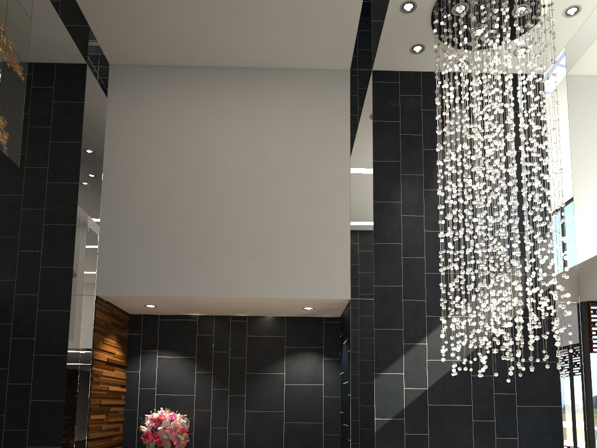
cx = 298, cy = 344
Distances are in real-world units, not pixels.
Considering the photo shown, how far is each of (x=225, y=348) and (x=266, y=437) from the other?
1.46m

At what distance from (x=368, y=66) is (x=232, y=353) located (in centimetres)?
438

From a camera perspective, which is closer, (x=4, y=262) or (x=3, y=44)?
(x=3, y=44)

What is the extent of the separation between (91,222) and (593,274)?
6.29m

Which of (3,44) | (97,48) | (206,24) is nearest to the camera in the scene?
(3,44)

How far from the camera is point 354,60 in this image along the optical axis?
21.6 ft

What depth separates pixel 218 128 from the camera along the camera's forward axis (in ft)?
21.7

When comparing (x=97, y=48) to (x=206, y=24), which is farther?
(x=97, y=48)

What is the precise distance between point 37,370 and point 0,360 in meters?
0.47

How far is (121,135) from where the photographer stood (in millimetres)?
6576

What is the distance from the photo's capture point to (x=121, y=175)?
21.4ft

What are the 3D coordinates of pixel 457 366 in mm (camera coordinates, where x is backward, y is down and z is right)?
(-6291, 265, 1995)

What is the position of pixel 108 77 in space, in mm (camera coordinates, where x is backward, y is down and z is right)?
(-6671, -3541, -2518)

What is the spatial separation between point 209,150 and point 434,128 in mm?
2998

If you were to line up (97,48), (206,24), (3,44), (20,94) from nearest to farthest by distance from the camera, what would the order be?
(3,44)
(20,94)
(206,24)
(97,48)

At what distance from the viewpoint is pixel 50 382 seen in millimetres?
6169

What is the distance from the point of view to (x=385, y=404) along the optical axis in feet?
20.4

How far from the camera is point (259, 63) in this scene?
6655mm

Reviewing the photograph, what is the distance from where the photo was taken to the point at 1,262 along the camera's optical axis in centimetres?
634

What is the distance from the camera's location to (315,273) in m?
6.40

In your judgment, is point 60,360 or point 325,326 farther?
point 325,326

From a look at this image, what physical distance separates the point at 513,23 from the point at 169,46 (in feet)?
13.7

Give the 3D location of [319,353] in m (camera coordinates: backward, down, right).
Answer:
(-7.57, 0.13, 0.31)
